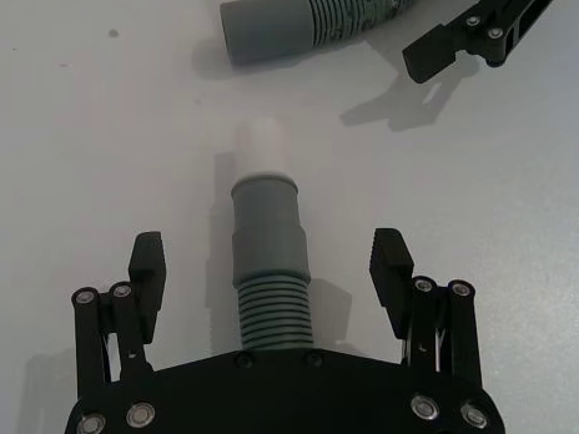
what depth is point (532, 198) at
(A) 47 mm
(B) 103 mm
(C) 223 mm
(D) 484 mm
(C)

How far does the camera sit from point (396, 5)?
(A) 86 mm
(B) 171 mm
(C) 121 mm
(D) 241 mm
(D)

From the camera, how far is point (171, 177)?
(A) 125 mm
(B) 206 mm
(B)

